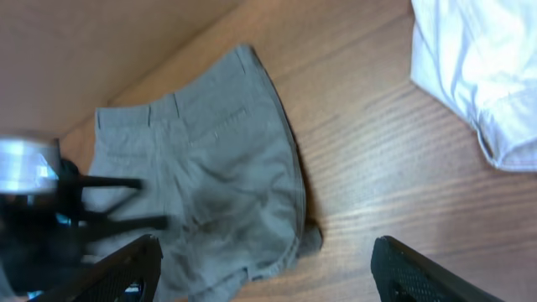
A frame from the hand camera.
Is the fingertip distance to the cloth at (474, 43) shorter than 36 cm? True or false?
true
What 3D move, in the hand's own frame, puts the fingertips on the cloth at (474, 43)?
18.9 cm to the right, 5.8 cm up, 19.4 cm forward
